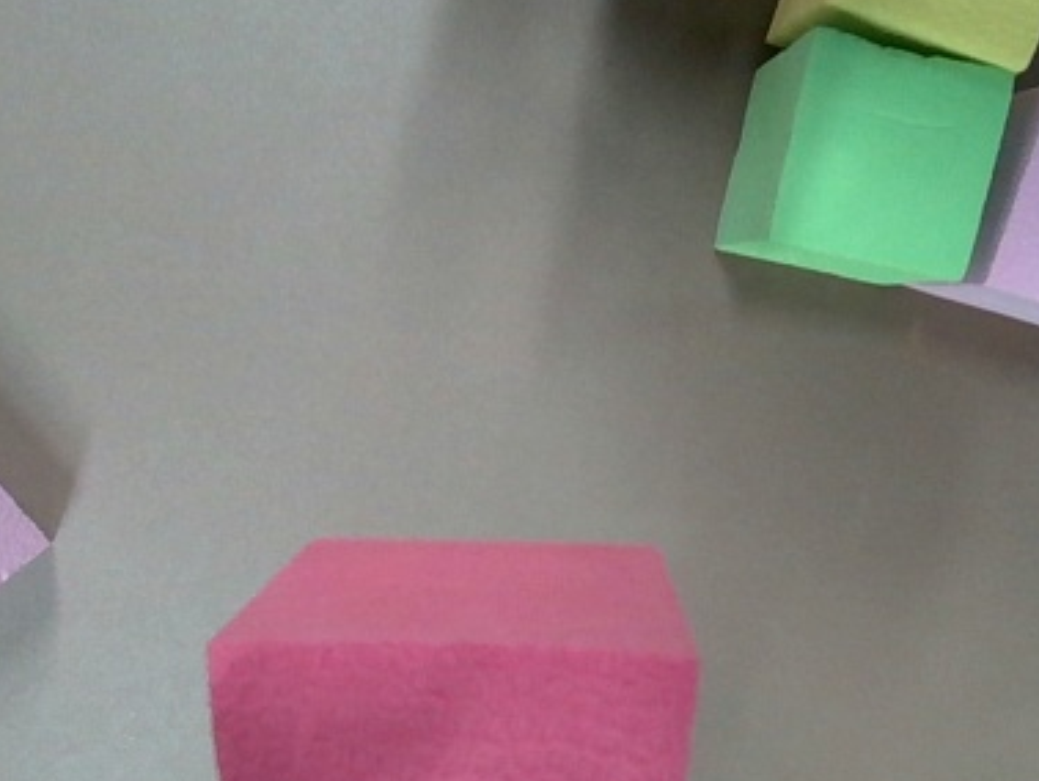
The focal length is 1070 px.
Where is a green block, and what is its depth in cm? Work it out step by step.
Position in the image: (869, 141)
Endpoints: (743, 132), (987, 189)
Size in pixels = sqrt((987 - 743)^2 + (189 - 132)^2) = 251 px
Physical size ≈ 7.5 cm
Distance from the camera = focal length * physical size / size in pixels = 1070 * 7.5 / 251 = 32.0 cm
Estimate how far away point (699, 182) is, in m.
0.35
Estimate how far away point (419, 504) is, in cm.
37.0
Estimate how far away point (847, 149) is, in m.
0.30
